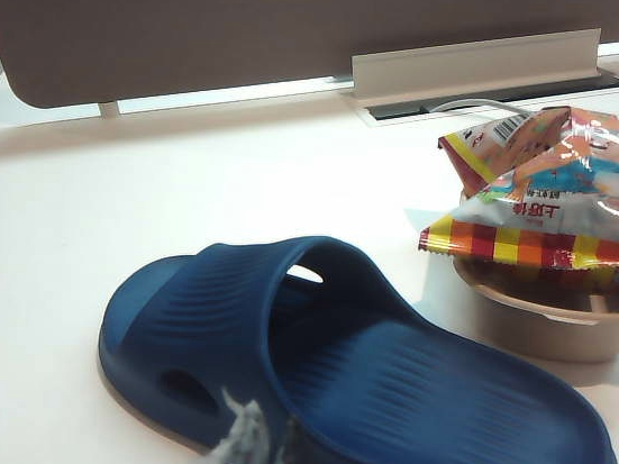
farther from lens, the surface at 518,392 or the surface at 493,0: surface at 493,0
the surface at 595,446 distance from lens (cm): 21
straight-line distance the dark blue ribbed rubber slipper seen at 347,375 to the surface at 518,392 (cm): 8
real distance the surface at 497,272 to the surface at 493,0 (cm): 56
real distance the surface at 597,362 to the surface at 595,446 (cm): 8
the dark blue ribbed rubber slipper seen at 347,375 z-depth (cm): 25
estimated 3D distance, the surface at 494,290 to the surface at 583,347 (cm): 6
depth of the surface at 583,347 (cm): 27
